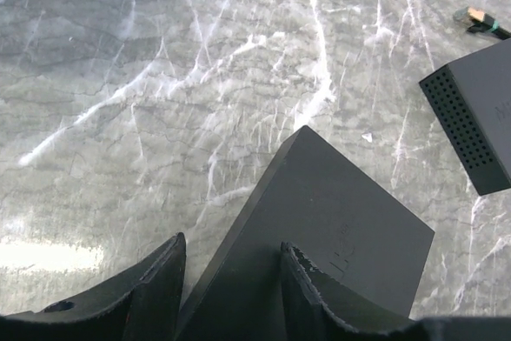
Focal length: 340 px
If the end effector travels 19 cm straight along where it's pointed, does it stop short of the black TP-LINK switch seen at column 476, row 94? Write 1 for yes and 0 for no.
0
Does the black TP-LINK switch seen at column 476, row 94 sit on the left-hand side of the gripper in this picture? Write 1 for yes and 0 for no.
0
